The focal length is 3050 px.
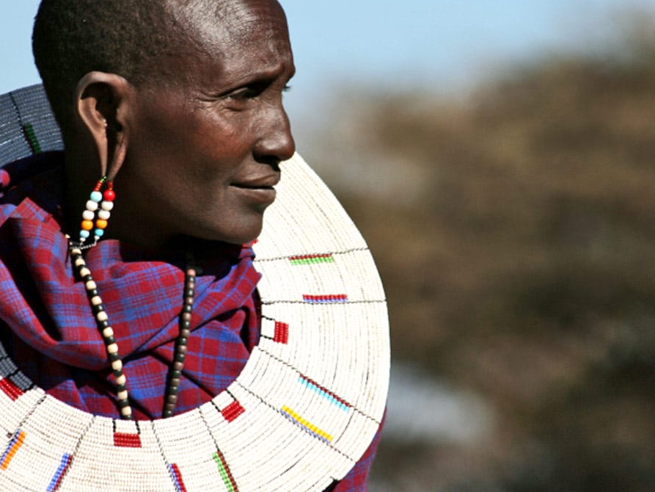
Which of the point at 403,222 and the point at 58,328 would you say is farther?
the point at 403,222

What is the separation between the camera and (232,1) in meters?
5.51

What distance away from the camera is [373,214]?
3485 centimetres

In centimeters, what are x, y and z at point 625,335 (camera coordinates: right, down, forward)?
(365, 109, 3738)

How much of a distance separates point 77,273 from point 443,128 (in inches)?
1292

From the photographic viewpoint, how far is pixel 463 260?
36734 millimetres

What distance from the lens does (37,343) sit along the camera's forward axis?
5478 mm

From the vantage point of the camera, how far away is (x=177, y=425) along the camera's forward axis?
5.66 m

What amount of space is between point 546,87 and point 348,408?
33.0 m

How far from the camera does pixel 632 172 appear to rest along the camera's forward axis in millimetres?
37272

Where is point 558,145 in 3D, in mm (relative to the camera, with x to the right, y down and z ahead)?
(2870, -1244, 37888)

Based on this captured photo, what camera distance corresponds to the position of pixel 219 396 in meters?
5.82

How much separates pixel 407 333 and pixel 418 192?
66.0 inches

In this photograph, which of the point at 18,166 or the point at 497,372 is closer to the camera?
the point at 18,166

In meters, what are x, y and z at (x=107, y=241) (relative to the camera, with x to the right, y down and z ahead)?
(-0.42, -0.01, 5.83)

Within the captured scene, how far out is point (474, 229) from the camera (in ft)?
122

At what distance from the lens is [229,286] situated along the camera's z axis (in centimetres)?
592

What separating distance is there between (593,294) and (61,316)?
31.6 meters

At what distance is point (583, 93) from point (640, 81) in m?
0.87

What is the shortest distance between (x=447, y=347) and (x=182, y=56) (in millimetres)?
30762

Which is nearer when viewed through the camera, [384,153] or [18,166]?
[18,166]
